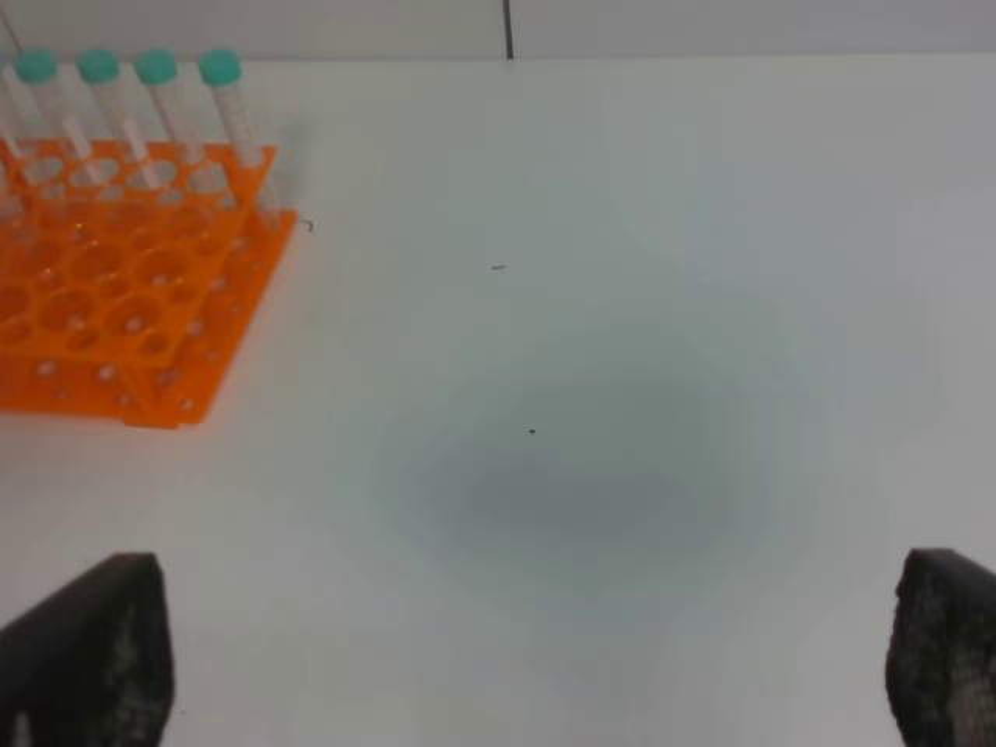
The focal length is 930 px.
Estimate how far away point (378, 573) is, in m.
0.417
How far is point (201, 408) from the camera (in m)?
0.482
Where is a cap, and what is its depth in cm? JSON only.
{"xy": [220, 66], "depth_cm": 49.1}
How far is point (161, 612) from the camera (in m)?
0.116
